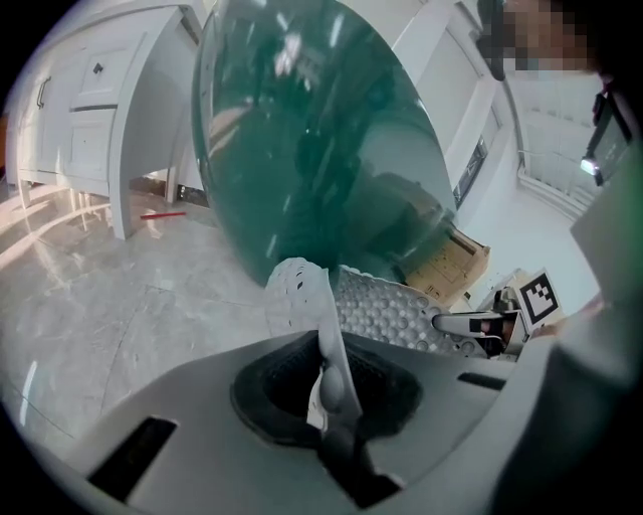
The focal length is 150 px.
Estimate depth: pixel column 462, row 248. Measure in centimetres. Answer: 66.1 centimetres.
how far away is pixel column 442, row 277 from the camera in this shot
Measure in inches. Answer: 29.6 inches from the camera.
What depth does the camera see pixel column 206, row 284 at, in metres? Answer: Close to 0.409 metres.
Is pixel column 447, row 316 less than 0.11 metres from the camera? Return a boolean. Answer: false
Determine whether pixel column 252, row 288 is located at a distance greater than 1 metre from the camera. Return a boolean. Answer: false
